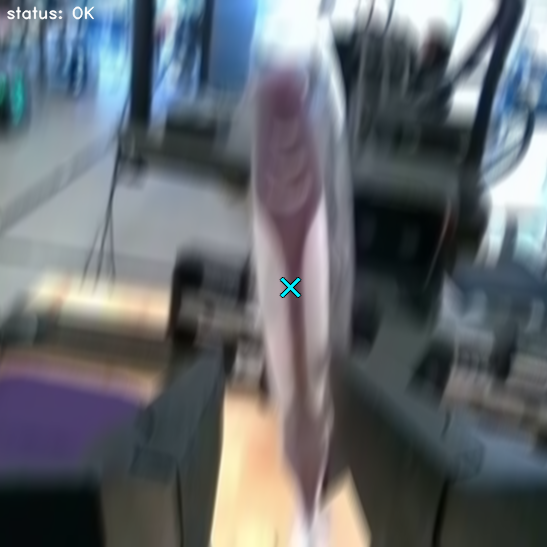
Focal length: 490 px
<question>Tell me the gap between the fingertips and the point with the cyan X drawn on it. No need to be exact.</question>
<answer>1 in.</answer>
